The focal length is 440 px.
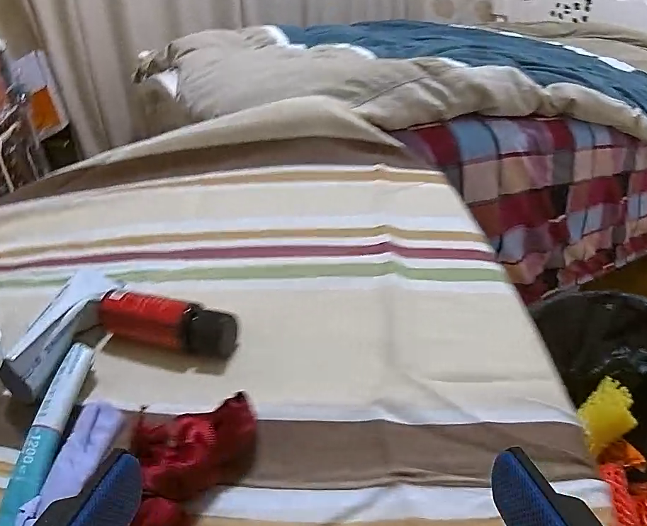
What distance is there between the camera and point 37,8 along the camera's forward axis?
1299 mm

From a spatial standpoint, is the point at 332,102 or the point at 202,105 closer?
the point at 332,102

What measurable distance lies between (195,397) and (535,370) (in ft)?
0.48

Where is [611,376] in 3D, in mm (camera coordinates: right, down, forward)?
(249, 87, 307)

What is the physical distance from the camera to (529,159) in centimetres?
57.9

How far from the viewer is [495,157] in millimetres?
547

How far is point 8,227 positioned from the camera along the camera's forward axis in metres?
0.34

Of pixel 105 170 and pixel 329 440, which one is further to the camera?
pixel 105 170

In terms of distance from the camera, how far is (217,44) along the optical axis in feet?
3.23

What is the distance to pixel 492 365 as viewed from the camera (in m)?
0.17

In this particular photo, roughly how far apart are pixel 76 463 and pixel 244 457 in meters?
0.06

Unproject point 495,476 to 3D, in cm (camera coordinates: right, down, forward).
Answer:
(4.7, 5.5, 10.0)

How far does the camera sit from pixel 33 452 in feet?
0.45

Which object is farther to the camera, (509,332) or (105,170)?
(105,170)

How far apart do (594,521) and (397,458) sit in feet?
0.28

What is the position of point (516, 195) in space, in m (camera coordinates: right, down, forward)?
(0.281, -0.107, 0.596)

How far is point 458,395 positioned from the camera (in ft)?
0.54

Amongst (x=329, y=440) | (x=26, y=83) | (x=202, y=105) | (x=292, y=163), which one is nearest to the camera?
(x=329, y=440)

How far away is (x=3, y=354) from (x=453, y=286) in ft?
0.84

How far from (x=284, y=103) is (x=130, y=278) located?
216 millimetres

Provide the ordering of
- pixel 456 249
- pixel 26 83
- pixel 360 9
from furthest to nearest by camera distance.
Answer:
pixel 360 9
pixel 26 83
pixel 456 249

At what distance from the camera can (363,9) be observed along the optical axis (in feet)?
6.82
